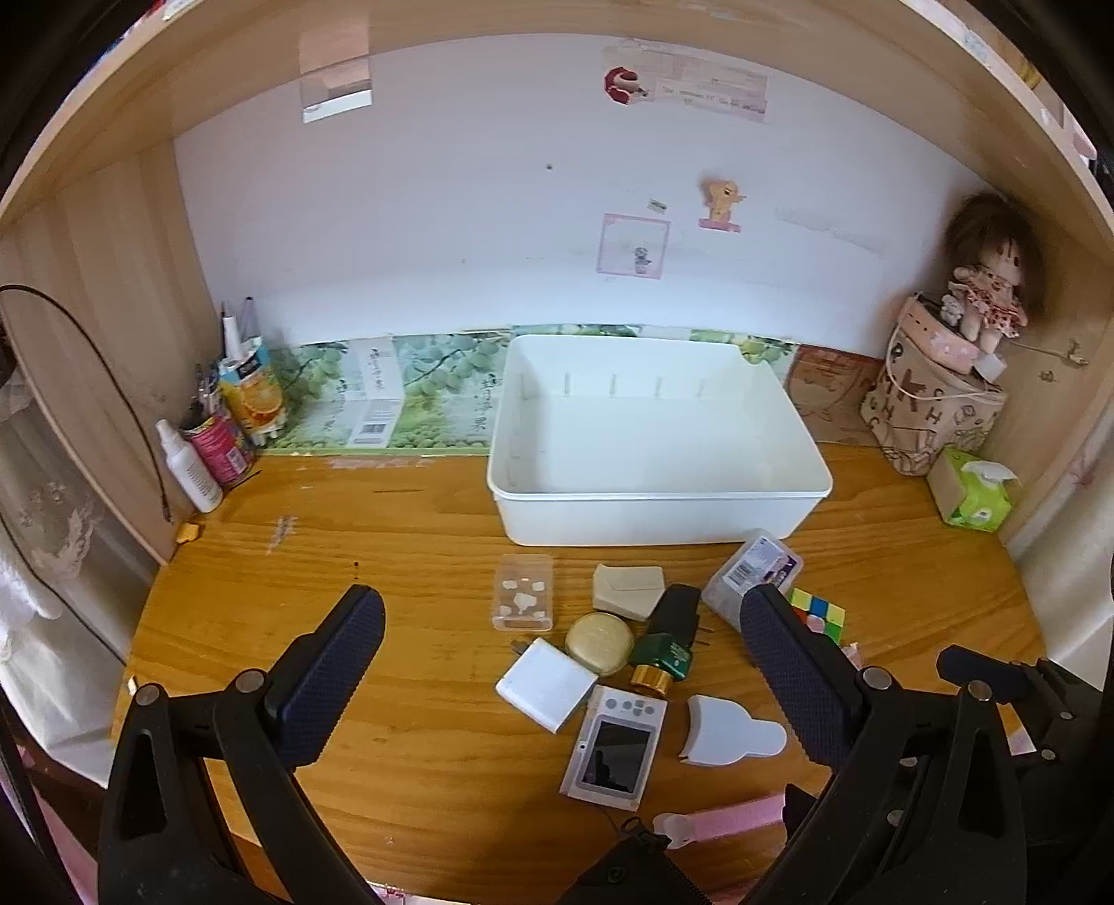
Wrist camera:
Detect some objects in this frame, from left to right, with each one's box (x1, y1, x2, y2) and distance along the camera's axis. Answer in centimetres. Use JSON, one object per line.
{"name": "white plastic bin", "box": [487, 336, 832, 546], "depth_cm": 47.9}
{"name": "clear plastic case", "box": [492, 554, 554, 633], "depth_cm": 34.8}
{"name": "white square box", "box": [496, 638, 598, 733], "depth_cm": 27.1}
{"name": "white handheld game console", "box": [560, 686, 666, 811], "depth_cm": 23.6}
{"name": "round beige container", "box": [565, 612, 634, 677], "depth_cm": 30.6}
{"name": "dark green bottle", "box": [629, 584, 701, 698], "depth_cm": 27.1}
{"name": "clear plastic case", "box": [702, 530, 803, 631], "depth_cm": 33.7}
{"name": "colorful puzzle cube", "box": [789, 588, 846, 644], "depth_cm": 27.5}

